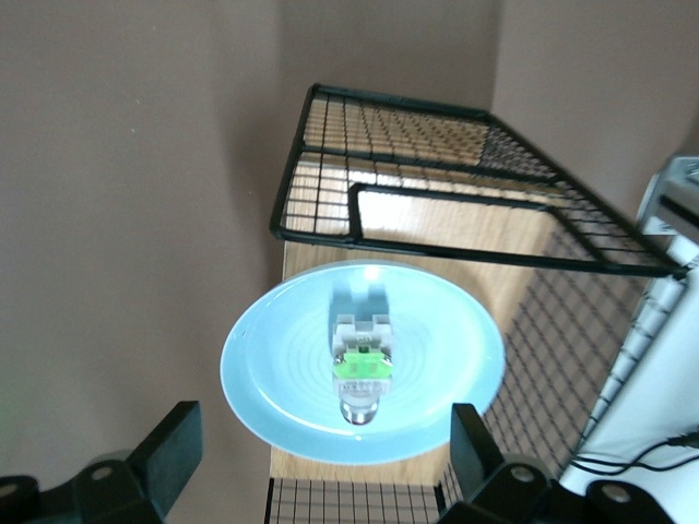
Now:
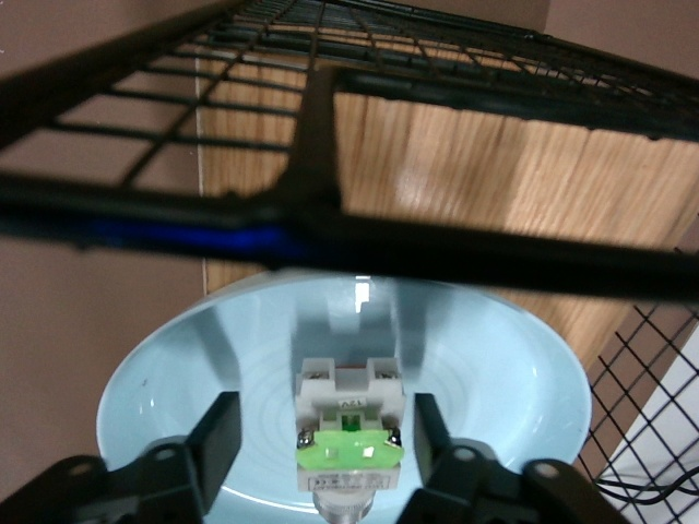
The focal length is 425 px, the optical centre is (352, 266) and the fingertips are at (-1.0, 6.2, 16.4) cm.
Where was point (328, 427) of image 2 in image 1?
[351, 351]
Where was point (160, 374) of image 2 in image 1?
[254, 328]
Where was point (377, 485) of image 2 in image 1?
[378, 390]
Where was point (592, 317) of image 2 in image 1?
[503, 293]
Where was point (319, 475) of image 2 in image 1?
[345, 382]
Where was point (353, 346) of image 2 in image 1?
[364, 310]
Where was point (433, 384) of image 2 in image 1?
[411, 334]
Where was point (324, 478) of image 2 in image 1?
[349, 384]
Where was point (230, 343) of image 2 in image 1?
[295, 308]
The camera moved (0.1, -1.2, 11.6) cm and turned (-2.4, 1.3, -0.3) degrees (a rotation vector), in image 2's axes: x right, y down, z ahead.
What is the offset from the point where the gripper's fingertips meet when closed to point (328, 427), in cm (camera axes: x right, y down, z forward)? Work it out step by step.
Same point in image 1: (351, 351)
Lens distortion: small
Without the rotation = (351, 351) rotated by (2.4, -1.3, 0.3) degrees = (341, 333)
Shift in y = 333 − 427 = -94 px
Pixels from centre = 333 − 266 = 67 px
Depth = (focal length × move down − pixels from centre × move ahead) / shift = (425 × (-1.2) − 67 × 11.6) / (-94) = (-510 − 777.2) / (-94) = -1287.2 / (-94) = 13.7 cm
Right of the camera = (x − centre x) × depth / focal length = (328 − 352) × 13.7 / 425 = -0.8 cm
Down from the camera = (y − centre y) × depth / focal length = (427 − 266) × 13.7 / 425 = 5.2 cm
Offset = (right, down, depth) − fingertips = (-0.8, 5.2, 13.7) − (-1.0, 6.2, 16.4) = (0.2, -1.0, -2.7) cm
Would the fingertips close on that exact spot? maybe
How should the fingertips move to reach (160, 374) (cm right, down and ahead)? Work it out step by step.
Same point in image 1: (254, 328)
Lens distortion: small
Without the rotation = (254, 328) rotated by (2.4, -1.3, 0.3) degrees = (244, 310)
Shift in x = 244 − 160 = 84 px
Pixels from centre = 244 − 352 = -108 px
Depth = (focal length × move right − pixels from centre × move ahead) / shift = (425 × 0.1 − (-108) × 11.6) / 84 = (42.5 − (-1252.8)) / 84 = 1295.3 / 84 = 15.4 cm
Right of the camera ≈ -7.1 cm
Down from the camera ≈ 4.0 cm
Offset = (right, down, depth) − fingertips = (-7.1, 4.0, 15.4) − (-1.0, 6.2, 16.4) = (-6.1, -2.2, -1.0) cm
Would the fingertips close on that exact spot? no
